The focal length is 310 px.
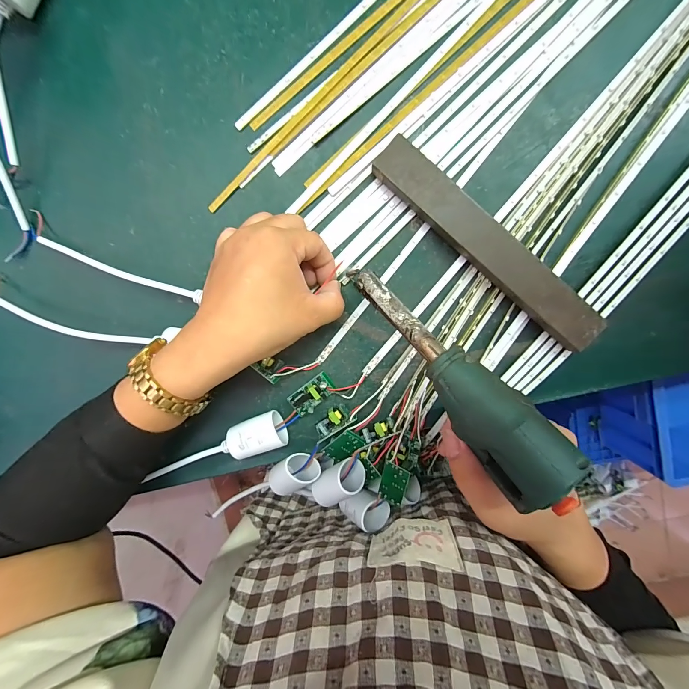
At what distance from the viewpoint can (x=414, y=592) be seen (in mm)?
181

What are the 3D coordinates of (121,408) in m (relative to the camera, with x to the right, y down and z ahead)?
(-0.140, 0.040, 0.195)

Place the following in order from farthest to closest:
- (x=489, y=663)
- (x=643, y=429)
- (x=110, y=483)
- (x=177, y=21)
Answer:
(x=643, y=429) → (x=177, y=21) → (x=110, y=483) → (x=489, y=663)

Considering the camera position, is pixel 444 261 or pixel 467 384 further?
pixel 444 261

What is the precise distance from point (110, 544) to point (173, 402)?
0.171 meters

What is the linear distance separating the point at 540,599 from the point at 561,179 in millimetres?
279

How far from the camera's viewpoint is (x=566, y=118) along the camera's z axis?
23.1 cm

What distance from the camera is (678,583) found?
1.097 meters

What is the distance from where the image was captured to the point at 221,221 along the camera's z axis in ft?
0.819

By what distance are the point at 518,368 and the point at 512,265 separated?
8.3 centimetres

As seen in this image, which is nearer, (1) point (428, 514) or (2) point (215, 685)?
(2) point (215, 685)

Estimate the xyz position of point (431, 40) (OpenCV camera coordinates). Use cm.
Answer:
(6.3, -22.1, 22.6)

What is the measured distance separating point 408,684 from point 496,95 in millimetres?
361

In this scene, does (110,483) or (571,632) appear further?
(110,483)

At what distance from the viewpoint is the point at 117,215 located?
253mm

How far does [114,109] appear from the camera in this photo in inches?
9.51

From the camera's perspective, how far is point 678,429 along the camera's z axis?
818mm

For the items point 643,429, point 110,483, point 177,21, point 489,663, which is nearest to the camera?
point 489,663

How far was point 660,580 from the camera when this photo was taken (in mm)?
1110

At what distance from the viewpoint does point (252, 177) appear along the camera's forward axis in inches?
9.58

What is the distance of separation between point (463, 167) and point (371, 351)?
0.157 m

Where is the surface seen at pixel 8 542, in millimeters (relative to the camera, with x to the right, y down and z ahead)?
(-224, 132, 208)

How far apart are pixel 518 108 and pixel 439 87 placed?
5.9 centimetres
